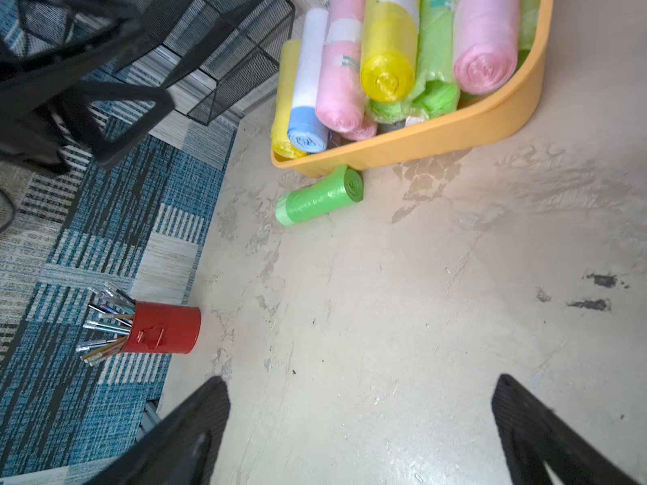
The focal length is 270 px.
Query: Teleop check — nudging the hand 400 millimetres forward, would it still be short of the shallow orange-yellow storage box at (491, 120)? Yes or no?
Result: No.
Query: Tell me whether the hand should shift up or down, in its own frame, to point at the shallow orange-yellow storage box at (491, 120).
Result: Up.
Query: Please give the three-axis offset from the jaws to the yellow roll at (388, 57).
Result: Right 23 millimetres / up 113 millimetres / forward 197 millimetres.
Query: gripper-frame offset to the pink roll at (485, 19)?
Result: Right 93 millimetres / up 135 millimetres / forward 190 millimetres.
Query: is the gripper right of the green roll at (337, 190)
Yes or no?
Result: Yes.
